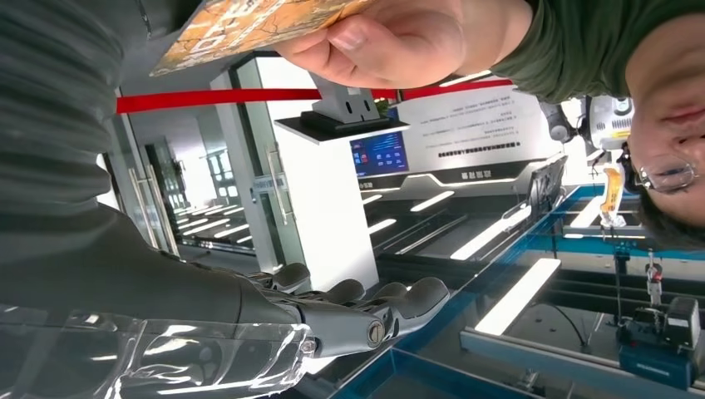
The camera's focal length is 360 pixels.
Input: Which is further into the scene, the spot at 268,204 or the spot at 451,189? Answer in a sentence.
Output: In terms of distance to the camera, between the spot at 268,204 and the spot at 451,189 the larger belongs to the spot at 451,189.
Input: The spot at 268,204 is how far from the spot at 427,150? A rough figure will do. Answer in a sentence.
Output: The spot at 427,150 and the spot at 268,204 are 19 ft apart.
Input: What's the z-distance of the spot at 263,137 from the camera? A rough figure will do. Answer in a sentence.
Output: The range from the camera to the spot at 263,137 is 12 ft.
